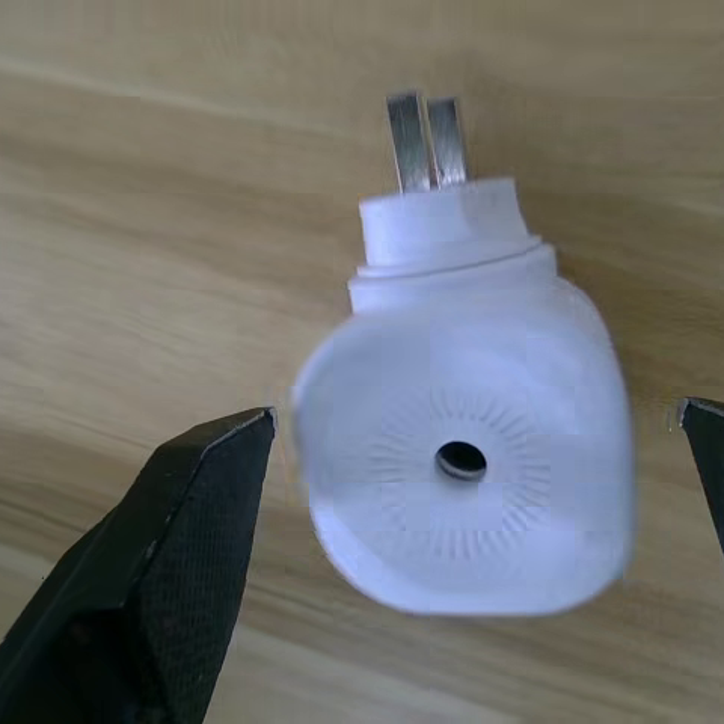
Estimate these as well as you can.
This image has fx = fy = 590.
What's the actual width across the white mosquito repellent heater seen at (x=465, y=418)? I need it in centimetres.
The white mosquito repellent heater seen at (x=465, y=418) is roughly 5 cm across.
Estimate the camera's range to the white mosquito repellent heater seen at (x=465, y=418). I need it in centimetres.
The white mosquito repellent heater seen at (x=465, y=418) lies at roughly 9 cm from the camera.
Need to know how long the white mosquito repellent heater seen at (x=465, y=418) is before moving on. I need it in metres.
A ruler laid along the white mosquito repellent heater seen at (x=465, y=418) would read about 0.08 m.
